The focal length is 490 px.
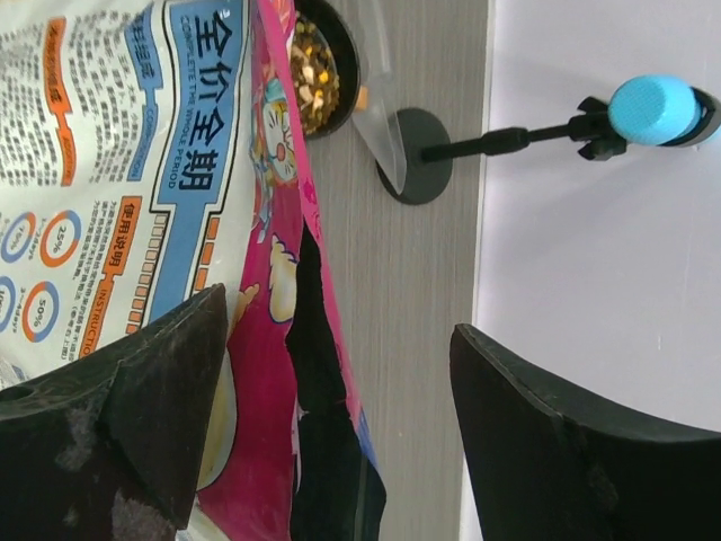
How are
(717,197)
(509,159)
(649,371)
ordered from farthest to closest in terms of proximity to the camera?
(509,159)
(649,371)
(717,197)

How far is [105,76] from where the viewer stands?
192mm

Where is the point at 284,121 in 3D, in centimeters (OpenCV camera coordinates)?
(-2.1, -4.1, 13.3)

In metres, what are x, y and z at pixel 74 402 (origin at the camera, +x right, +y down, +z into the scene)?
(-0.042, 0.020, 0.070)

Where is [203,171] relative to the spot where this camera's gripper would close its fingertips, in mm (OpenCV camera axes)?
(-48, -52, 22)

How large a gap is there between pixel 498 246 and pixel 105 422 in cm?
63.0

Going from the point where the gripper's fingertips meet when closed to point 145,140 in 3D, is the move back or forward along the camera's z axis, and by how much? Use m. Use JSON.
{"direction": "forward", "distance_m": 0.039}

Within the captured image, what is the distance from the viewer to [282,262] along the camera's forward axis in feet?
0.46

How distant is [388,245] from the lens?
21.99 inches

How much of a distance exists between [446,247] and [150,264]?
19.09 inches

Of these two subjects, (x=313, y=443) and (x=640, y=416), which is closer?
(x=640, y=416)

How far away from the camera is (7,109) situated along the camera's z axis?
213 mm

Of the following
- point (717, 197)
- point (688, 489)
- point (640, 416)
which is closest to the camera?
point (688, 489)

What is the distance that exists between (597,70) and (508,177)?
157 millimetres

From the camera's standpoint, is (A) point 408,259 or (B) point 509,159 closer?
(A) point 408,259

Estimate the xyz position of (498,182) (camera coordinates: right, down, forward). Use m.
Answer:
(0.185, -0.119, 0.661)

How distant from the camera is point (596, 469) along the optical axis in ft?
0.20

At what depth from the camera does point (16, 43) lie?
0.21 metres

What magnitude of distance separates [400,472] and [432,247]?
0.28 meters

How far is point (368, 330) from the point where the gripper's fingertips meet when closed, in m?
0.40

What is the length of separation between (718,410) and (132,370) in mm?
552

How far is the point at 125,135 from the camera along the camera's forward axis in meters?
0.19

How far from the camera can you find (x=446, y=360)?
0.63 m

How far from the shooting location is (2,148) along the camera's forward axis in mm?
220

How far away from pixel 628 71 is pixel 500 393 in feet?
1.85

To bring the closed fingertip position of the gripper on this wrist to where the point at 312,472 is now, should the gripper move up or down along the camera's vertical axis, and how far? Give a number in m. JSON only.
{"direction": "down", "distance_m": 0.039}

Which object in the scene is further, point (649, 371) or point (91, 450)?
point (649, 371)
